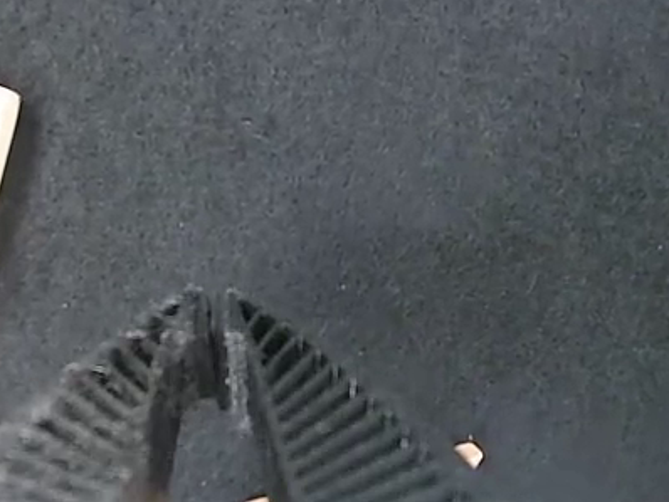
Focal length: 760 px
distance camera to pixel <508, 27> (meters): 0.160
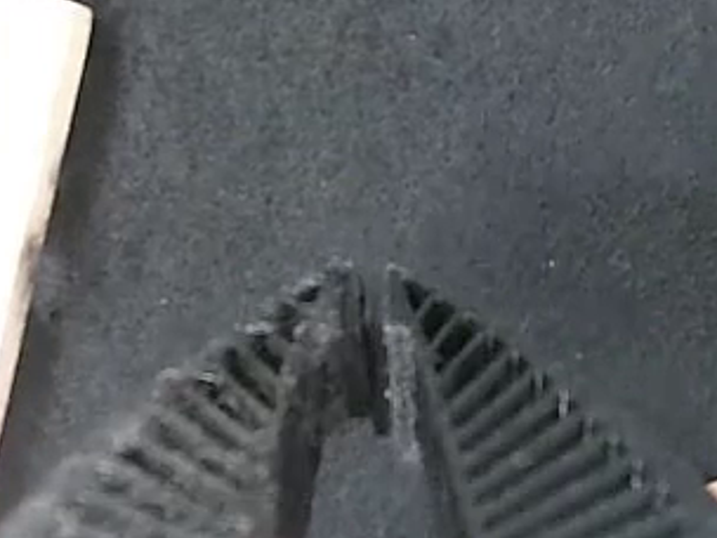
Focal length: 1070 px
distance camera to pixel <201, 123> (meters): 0.155
